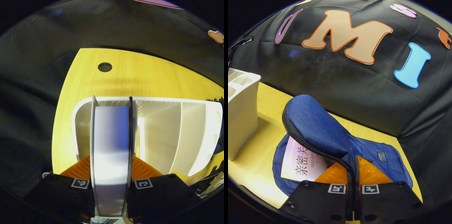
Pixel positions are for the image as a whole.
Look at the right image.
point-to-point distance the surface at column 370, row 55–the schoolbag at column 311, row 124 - 45.2 cm
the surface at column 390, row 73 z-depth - 41.4 cm
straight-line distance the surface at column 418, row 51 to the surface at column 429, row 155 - 86.1 cm
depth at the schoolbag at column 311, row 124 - 10.8 cm
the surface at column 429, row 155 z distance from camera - 47.6 cm
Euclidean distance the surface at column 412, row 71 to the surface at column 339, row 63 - 38.2 cm
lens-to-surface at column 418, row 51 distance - 30.8 cm
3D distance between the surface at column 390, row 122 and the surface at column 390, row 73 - 33.0 cm
